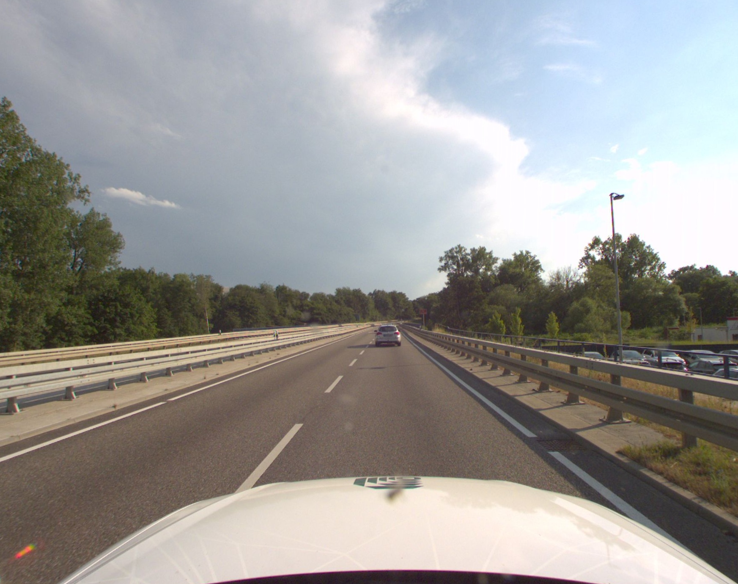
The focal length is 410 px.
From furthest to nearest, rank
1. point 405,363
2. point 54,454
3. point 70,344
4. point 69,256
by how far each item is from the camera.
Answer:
point 70,344
point 69,256
point 405,363
point 54,454

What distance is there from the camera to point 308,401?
870 centimetres

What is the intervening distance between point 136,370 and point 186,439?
18.9 feet

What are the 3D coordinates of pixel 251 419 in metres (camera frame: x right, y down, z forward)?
(-2.06, 2.23, 7.20)

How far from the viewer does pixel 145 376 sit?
10.9m

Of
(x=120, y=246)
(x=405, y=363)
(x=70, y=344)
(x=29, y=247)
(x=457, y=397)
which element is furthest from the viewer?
(x=120, y=246)

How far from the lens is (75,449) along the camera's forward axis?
564 cm

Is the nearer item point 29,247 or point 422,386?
point 422,386

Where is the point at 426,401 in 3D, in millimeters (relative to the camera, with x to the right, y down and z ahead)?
(1238, 2268, 8429)

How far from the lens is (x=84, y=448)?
5.66 metres

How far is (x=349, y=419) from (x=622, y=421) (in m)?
4.24

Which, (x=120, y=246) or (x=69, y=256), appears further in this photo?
(x=120, y=246)

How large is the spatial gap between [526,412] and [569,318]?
73.8 metres

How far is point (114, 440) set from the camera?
6038 millimetres

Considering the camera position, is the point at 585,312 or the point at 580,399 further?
the point at 585,312

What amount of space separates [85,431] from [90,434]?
0.29 meters

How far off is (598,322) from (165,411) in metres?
72.9

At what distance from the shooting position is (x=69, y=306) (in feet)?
210

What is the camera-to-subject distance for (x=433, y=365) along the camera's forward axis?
15.6 meters

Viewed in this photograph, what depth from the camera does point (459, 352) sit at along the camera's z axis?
62.1ft

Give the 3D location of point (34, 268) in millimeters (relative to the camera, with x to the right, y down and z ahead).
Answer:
(-45525, -2934, 58181)

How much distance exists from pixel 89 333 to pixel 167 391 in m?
65.0

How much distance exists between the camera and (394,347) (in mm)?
27971
